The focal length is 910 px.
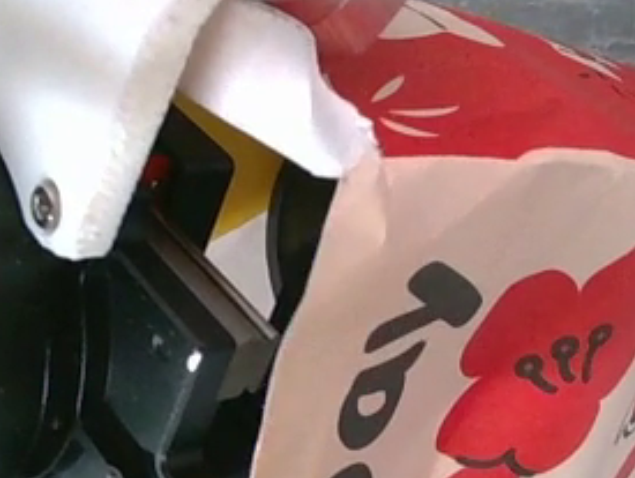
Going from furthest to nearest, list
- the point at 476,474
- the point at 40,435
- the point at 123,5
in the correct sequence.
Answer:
the point at 476,474, the point at 40,435, the point at 123,5

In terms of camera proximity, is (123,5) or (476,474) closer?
(123,5)

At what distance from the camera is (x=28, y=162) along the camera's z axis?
108 millimetres

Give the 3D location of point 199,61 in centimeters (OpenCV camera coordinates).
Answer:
(-1.3, -2.0, 10.0)

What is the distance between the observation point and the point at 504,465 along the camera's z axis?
0.14 m

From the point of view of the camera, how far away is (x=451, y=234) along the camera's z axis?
102 millimetres

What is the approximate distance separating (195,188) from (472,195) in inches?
1.57

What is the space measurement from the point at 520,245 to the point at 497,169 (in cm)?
1.5

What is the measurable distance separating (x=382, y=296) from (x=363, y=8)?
0.115 feet

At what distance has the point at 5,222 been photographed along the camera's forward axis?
0.353 feet

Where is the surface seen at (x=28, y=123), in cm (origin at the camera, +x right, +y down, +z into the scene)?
(-3.4, -1.4, 10.7)

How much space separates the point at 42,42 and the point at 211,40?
2.0cm

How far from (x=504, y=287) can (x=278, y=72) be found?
0.140ft

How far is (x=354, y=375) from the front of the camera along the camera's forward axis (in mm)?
101

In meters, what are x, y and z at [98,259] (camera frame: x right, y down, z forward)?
(-0.027, 0.003, 0.110)

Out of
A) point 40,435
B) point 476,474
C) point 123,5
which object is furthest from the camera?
point 476,474

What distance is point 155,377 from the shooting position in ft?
0.34

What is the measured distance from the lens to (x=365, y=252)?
0.09 m

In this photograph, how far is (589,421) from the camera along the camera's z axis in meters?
0.16

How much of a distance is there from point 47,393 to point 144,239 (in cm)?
2.3

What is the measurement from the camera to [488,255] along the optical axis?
0.11m

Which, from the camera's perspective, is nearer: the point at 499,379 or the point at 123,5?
the point at 123,5
